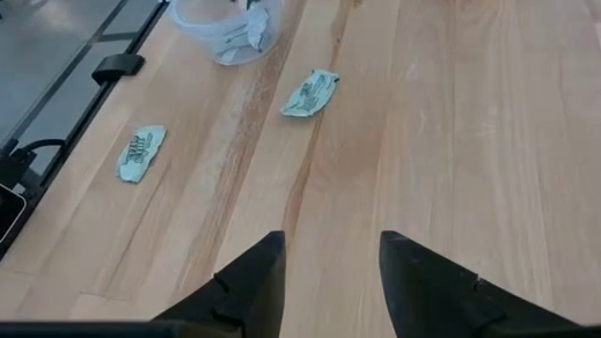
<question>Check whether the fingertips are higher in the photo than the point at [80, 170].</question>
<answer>no</answer>
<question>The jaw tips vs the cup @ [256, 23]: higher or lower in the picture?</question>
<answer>lower</answer>
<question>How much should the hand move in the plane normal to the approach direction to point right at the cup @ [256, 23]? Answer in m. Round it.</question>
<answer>left by 0.04 m; up by 0.07 m</answer>
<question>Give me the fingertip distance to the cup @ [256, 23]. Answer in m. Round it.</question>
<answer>0.26 m</answer>
